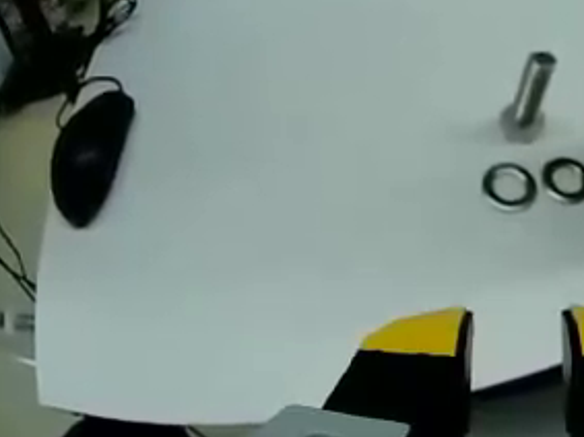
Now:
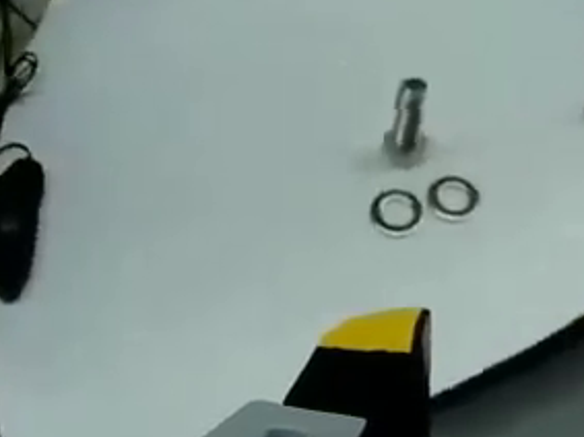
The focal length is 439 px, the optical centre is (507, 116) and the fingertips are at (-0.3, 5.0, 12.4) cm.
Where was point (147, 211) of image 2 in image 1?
[240, 160]
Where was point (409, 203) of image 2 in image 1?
[524, 179]
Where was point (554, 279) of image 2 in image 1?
out of view
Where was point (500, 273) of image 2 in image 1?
out of view
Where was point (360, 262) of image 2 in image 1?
[466, 235]
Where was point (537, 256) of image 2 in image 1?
out of view
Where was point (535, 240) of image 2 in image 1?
out of view
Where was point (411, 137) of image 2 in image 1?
[531, 112]
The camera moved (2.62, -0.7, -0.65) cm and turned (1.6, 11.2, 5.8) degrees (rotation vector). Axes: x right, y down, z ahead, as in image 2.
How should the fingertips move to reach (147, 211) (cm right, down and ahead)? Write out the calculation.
Same point in image 1: (240, 160)
Lens distortion: too large to triangulate
Depth by eye ≈ 22.3 cm
Right of the camera ≈ -25.1 cm
Down from the camera ≈ 6.6 cm
Offset = (right, down, depth) − fingertips = (-25.1, 6.6, 22.3) − (-0.3, 5.0, 12.4) = (-24.8, 1.6, 9.9) cm
If I closed now, would that point be between the fingertips? no
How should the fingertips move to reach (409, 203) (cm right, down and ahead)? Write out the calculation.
Same point in image 1: (524, 179)
Lens distortion: too large to triangulate
Depth by eye ≈ 29.2 cm
Right of the camera ≈ -6.7 cm
Down from the camera ≈ 6.0 cm
Offset = (right, down, depth) − fingertips = (-6.7, 6.0, 29.2) − (-0.3, 5.0, 12.4) = (-6.4, 1.0, 16.8) cm
If I closed now, would that point be between the fingertips? no
